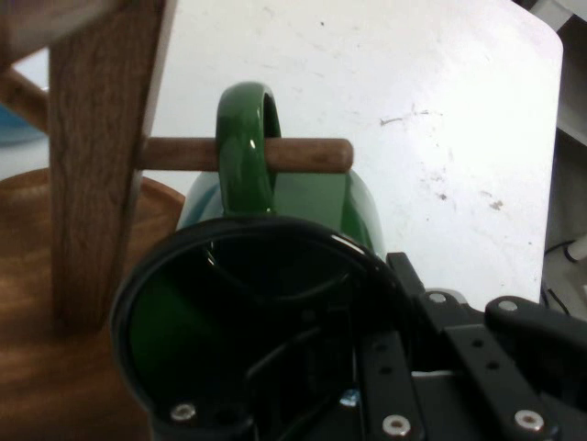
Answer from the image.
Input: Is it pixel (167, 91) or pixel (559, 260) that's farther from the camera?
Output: pixel (559, 260)
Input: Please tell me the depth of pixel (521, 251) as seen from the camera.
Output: 39.8 cm
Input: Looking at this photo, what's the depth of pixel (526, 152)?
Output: 45.7 cm
